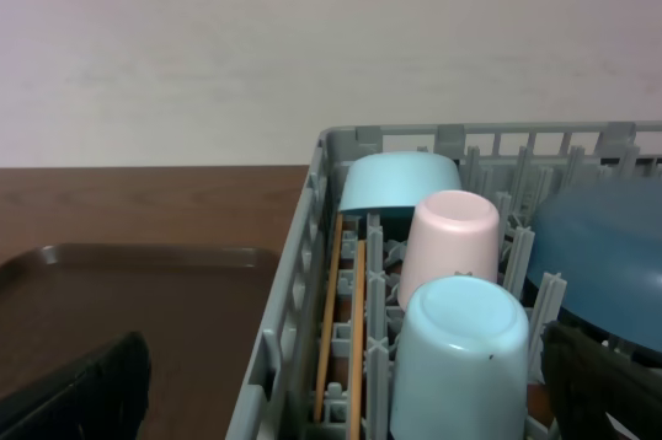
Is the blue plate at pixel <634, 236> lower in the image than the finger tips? No.
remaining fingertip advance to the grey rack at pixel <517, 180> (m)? Close to 0.345 m.
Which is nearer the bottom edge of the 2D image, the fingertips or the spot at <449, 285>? The fingertips are nearer the bottom of the 2D image than the spot at <449, 285>.
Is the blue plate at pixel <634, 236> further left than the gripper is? no
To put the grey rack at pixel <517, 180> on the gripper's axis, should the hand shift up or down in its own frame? To aim directly at the grey rack at pixel <517, 180>, the end effector must shift, in its own frame, down.
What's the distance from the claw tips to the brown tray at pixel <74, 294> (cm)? 38.1 cm away.
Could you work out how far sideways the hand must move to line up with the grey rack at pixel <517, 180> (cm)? My estimate is 19.6 cm to the right.
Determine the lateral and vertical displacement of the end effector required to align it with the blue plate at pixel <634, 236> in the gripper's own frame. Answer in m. The sideways and vertical offset from the gripper's axis to the blue plate at pixel <634, 236> is 0.188 m to the right and 0.045 m down.
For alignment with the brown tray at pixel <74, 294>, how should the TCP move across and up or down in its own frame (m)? To center the brown tray at pixel <74, 294> on the tool axis, the gripper moves 0.253 m to the left and 0.154 m down.
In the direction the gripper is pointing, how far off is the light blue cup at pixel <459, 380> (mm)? About 59 mm.
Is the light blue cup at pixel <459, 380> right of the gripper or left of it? Right, judging by the image.
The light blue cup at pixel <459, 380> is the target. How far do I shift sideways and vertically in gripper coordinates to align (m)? You'd move 0.054 m to the right and 0.068 m down.
